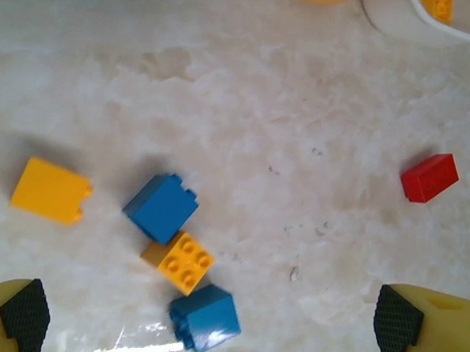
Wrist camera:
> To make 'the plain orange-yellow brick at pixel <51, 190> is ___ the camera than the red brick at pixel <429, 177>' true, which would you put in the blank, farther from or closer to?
closer to
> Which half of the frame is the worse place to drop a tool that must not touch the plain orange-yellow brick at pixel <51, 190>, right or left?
left
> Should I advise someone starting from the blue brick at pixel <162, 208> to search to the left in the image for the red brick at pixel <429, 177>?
no
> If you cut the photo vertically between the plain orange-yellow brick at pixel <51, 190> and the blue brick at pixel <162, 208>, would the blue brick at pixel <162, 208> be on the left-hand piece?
no
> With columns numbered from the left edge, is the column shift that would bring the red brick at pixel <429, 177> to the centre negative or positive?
negative
